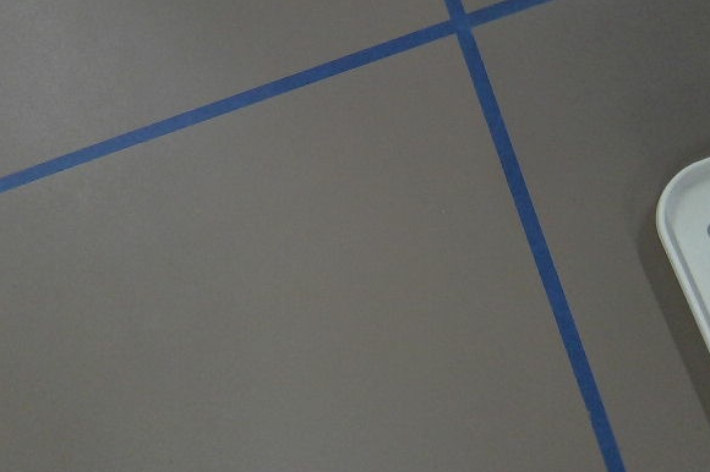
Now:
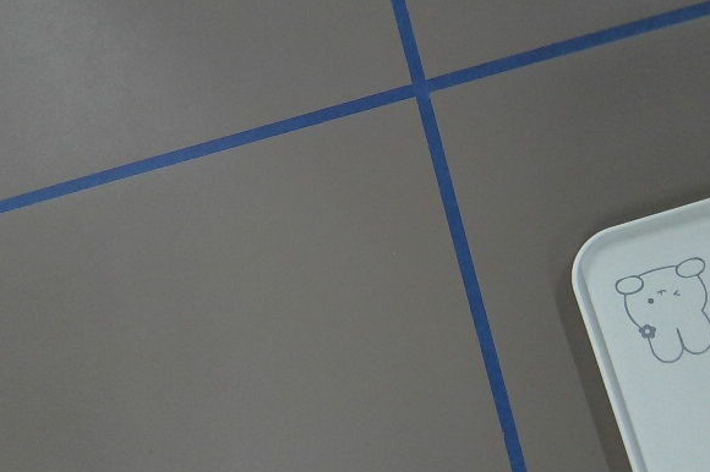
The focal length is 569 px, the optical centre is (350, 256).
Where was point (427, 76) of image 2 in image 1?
[468, 9]
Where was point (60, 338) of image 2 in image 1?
[58, 336]
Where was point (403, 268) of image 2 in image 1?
[455, 228]
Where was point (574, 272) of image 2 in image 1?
[659, 218]
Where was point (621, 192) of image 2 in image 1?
[703, 123]
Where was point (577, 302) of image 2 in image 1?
[663, 253]
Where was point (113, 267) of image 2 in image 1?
[116, 250]
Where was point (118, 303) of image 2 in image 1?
[124, 292]
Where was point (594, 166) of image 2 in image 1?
[669, 96]
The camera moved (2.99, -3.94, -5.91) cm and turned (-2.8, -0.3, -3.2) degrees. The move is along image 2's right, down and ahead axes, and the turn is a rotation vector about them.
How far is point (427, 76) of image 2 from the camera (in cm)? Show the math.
Match in image 1: (468, 9)
Lens distortion: small
Without the rotation = (468, 9) rotated by (2.8, 0.3, 3.2) degrees = (489, -18)
Disparity in y = -18 - 76 = -94 px
Pixels from centre = -18 - 256 = -274 px
Depth = (focal length * move down - pixels from centre * move ahead) / disparity = (569 * (-3.94) - (-274) * (-5.91)) / (-94) = (-2241.86 - 1619.34) / (-94) = -3861.2 / (-94) = 41.1 cm
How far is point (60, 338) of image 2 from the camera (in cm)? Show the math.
Match in image 1: (58, 336)
Lens distortion: small
Without the rotation = (58, 336) rotated by (2.8, 0.3, 3.2) degrees = (60, 291)
Disparity in y = 291 - 338 = -47 px
Pixels from centre = 291 - 256 = 35 px
Depth = (focal length * move down - pixels from centre * move ahead) / disparity = (569 * (-3.94) - 35 * (-5.91)) / (-47) = (-2241.86 - (-206.85)) / (-47) = -2035.01 / (-47) = 43.3 cm
